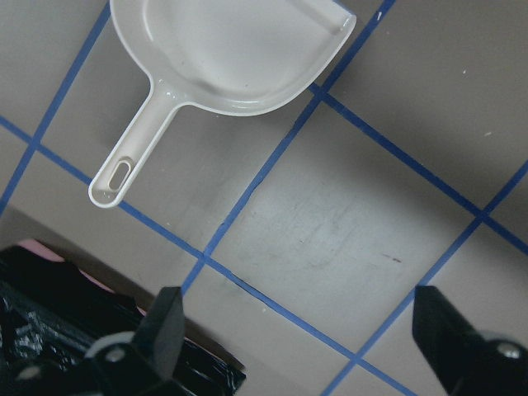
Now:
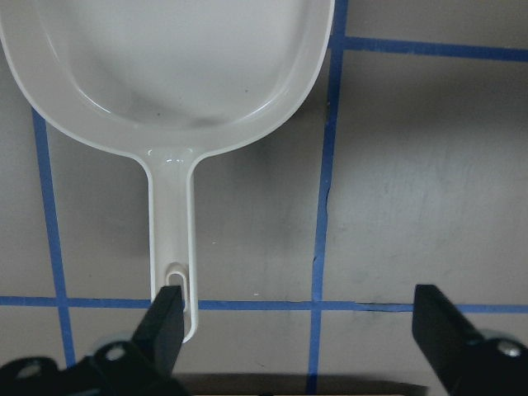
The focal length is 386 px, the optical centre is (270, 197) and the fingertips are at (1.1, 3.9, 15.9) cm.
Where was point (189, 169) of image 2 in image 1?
[176, 105]
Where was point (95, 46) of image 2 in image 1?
out of view
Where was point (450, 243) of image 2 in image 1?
[316, 270]
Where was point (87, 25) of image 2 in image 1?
out of view
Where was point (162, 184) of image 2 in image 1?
[154, 104]
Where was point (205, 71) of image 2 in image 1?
[229, 56]
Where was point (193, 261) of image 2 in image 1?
[140, 165]
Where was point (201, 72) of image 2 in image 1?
[226, 55]
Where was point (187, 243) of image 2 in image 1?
[144, 151]
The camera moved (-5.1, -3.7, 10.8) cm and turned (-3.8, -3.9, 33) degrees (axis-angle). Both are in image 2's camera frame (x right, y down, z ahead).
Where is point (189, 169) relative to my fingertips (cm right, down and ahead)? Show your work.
Match in image 1: (176, 105)
Lens distortion: small
Corrected for the turn = (176, 105) rotated by (3.8, 3.9, -33) degrees = (159, 140)
Shift in x = 159 - 189 = -30 px
Pixels from centre = 159 - 270 = -111 px
Depth = (focal length * move right - pixels from centre * move ahead) / shift = (386 * (-5.1) - (-111) * 10.8) / (-30) = (-1968.6 - (-1198.8)) / (-30) = -769.8 / (-30) = 25.7 cm
Right of the camera = (x - centre x) * depth / focal length = (189 - 270) * 25.7 / 386 = -5.4 cm
Down from the camera = (y - centre y) * depth / focal length = (169 - 197) * 25.7 / 386 = -1.9 cm
From the fingertips = (right, down, depth) - fingertips = (-5.4, -1.9, 25.7) - (1.1, 3.9, 15.9) = (-6.5, -5.8, 9.8) cm
Between the fingers? no
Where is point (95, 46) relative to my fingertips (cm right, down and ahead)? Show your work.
Match in image 1: out of view, so can't triangulate
Estimated depth: about 29.1 cm
Right of the camera = (x - centre x) * depth / focal length = (95 - 270) * 29.1 / 386 = -13.2 cm
Down from the camera = (y - centre y) * depth / focal length = (46 - 197) * 29.1 / 386 = -11.4 cm
From the fingertips = (right, down, depth) - fingertips = (-13.2, -11.4, 29.1) - (1.1, 3.9, 15.9) = (-14.3, -15.3, 13.2) cm
Between the fingers? no
